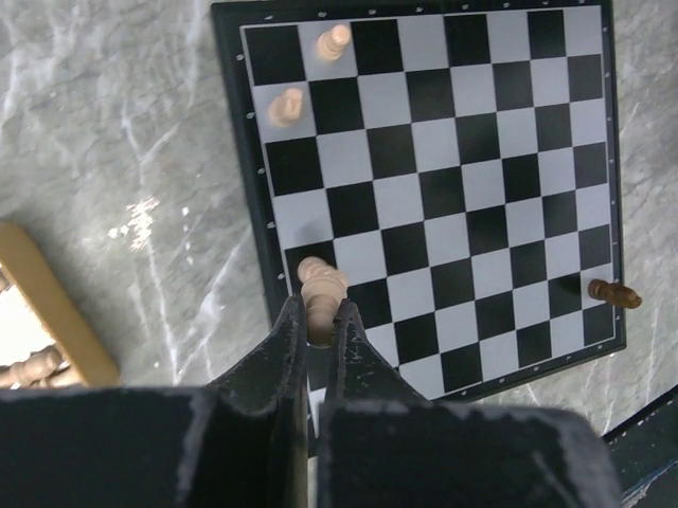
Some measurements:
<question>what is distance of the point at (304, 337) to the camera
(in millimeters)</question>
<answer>110mm</answer>
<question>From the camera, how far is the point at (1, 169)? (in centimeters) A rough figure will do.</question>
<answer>24cm</answer>
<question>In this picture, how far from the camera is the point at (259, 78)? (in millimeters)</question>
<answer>259mm</answer>
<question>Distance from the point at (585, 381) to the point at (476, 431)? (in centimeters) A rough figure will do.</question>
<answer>42cm</answer>
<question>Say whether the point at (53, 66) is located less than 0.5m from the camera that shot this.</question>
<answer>Yep</answer>
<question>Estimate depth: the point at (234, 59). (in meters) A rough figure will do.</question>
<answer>0.25m</answer>
